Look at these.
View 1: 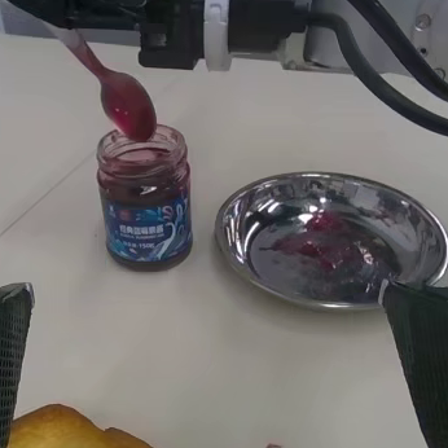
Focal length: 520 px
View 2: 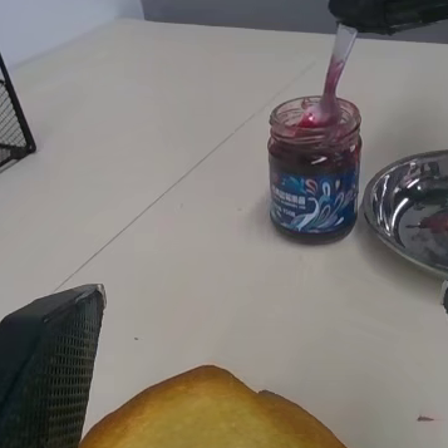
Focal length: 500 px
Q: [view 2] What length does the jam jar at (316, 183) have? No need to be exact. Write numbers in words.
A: nine centimetres
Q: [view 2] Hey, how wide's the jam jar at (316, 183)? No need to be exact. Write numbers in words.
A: five centimetres
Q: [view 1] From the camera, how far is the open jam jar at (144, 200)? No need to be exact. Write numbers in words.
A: twenty-nine centimetres
